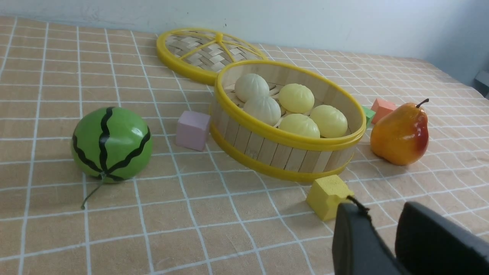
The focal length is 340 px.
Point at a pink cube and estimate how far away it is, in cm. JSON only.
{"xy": [194, 121], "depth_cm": 42.6}
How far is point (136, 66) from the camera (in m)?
0.58
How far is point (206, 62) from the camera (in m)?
0.61
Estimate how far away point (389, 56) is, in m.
1.03
